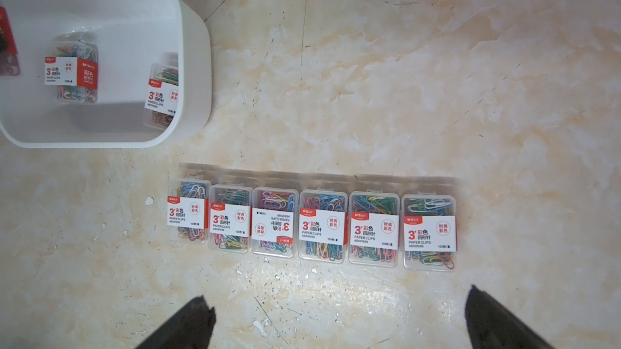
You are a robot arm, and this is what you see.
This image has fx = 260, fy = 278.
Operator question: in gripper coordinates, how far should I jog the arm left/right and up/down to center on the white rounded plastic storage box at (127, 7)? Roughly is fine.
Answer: 25 centimetres to the left, 10 centimetres up
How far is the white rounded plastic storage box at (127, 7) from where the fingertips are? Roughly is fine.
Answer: 39 centimetres
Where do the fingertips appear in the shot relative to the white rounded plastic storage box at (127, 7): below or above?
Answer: below
